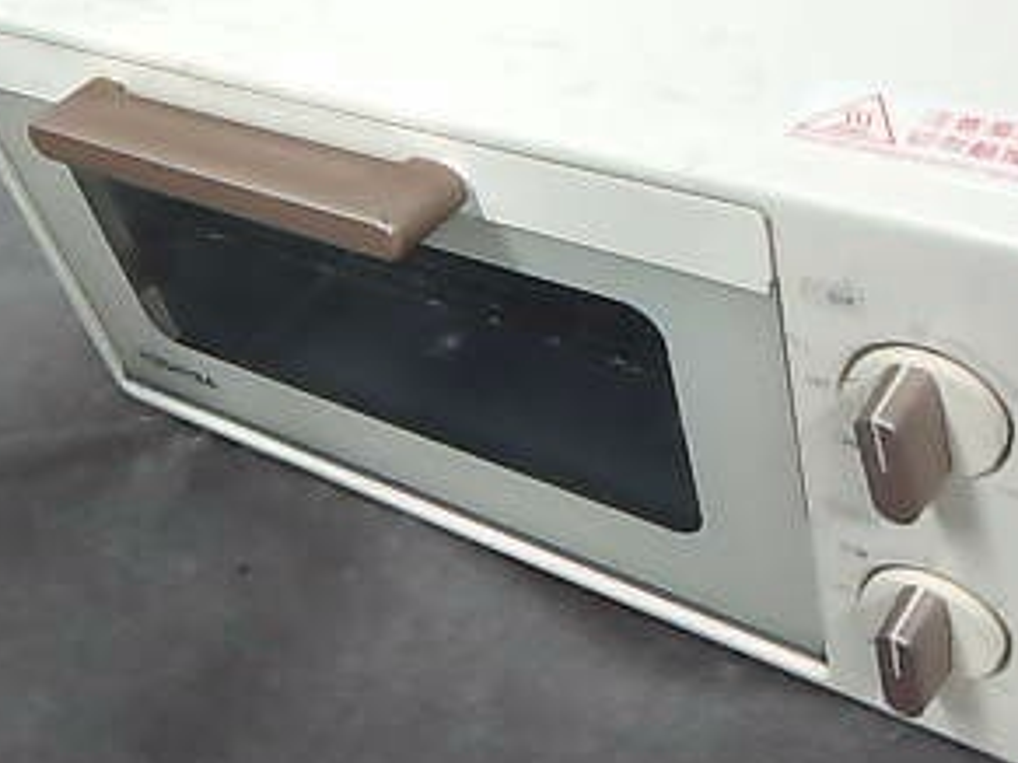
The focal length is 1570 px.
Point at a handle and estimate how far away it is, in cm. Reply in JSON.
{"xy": [330, 194], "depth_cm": 38.5}
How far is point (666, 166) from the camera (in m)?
0.332
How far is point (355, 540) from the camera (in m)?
0.557
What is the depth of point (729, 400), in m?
0.377
